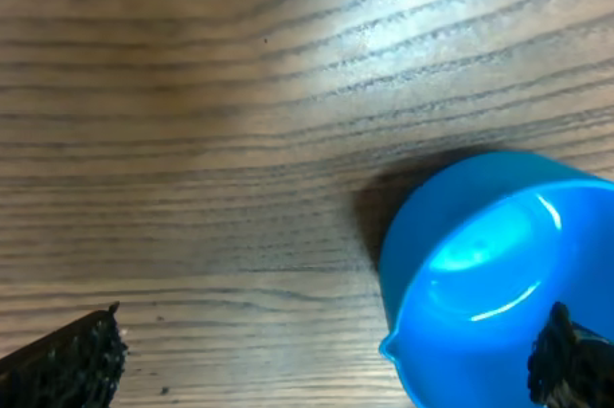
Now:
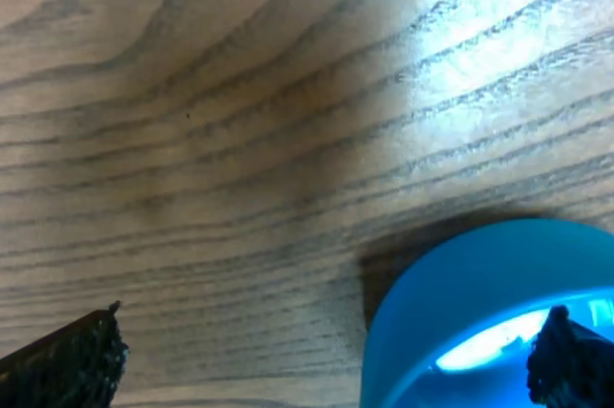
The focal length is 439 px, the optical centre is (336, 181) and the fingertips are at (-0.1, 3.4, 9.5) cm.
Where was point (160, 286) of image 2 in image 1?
[212, 185]
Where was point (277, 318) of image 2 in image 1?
[308, 220]
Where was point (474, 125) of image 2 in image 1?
[484, 80]
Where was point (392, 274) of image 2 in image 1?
[407, 189]
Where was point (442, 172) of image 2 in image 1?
[455, 113]
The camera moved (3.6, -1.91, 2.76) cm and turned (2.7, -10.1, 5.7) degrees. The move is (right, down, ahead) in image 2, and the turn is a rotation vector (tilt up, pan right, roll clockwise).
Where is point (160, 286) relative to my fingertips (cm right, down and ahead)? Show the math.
Same point in image 1: (212, 185)
Lens distortion: small
Without the rotation = (212, 185) rotated by (-2.7, 10.1, -5.7) degrees = (294, 213)
Parallax in x = 294 - 160 = 134 px
Pixels from centre = 294 - 336 = -42 px
Depth = (focal length · move right - pixels from centre · move ahead) / parallax = (439 · 3.6 - (-42) · 2.76) / 134 = (1580.4 - (-115.92)) / 134 = 1696.32 / 134 = 12.7 cm
Right of the camera = (x - centre x) · depth / focal length = (160 - 336) · 12.7 / 439 = -5.1 cm
Down from the camera = (y - centre y) · depth / focal length = (286 - 181) · 12.7 / 439 = 3.0 cm
Offset = (right, down, depth) - fingertips = (-5.1, 3.0, 12.7) - (-0.1, 3.4, 9.5) = (-5.0, -0.4, 3.2) cm
Between the fingers? no
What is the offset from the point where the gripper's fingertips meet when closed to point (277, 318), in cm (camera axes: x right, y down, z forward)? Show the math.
Same point in image 1: (308, 220)
Lens distortion: small
Without the rotation = (308, 220) rotated by (-2.7, 10.1, -5.7) degrees = (391, 240)
Parallax in x = 391 - 277 = 114 px
Pixels from centre = 391 - 336 = 55 px
Depth = (focal length · move right - pixels from centre · move ahead) / parallax = (439 · 3.6 - 55 · 2.76) / 114 = (1580.4 - 151.8) / 114 = 1428.6 / 114 = 12.5 cm
Right of the camera = (x - centre x) · depth / focal length = (277 - 336) · 12.5 / 439 = -1.7 cm
Down from the camera = (y - centre y) · depth / focal length = (318 - 181) · 12.5 / 439 = 3.9 cm
Offset = (right, down, depth) - fingertips = (-1.7, 3.9, 12.5) - (-0.1, 3.4, 9.5) = (-1.6, 0.5, 3.0) cm
Between the fingers? no
